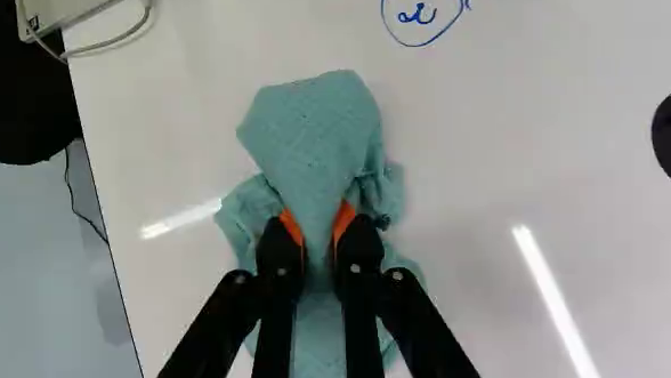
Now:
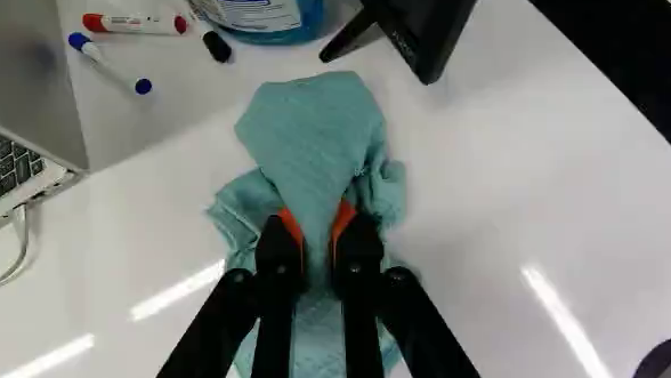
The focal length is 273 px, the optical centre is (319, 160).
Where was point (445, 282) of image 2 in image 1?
[517, 37]
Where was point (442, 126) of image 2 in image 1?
out of view
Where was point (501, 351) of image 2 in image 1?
[556, 84]
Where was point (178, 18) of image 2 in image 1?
out of view
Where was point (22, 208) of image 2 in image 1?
out of view
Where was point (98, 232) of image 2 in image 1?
[215, 2]
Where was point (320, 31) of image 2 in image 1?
out of view
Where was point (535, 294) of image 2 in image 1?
[588, 47]
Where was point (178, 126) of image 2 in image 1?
out of view
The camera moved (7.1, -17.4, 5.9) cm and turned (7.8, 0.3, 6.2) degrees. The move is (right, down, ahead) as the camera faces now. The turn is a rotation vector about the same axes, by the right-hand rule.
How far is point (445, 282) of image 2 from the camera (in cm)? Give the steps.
Match in image 1: (517, 37)
Lens distortion: small
With the camera's turn undone = (517, 37) rotated by (-7.8, -0.3, -6.2) degrees = (493, 61)
Parallax in y = 61 - 282 = -221 px
Pixels from centre = 61 - 160 = -99 px
Depth = (focal length · move down - pixels from centre · move ahead) / parallax = (273 · (-17.4) - (-99) · 5.9) / (-221) = (-4750.2 - (-584.1)) / (-221) = -4166.1 / (-221) = 18.9 cm
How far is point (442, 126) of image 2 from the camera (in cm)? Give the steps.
Match in image 1: out of view, so can't triangulate
Estimated depth ≈ 21.4 cm
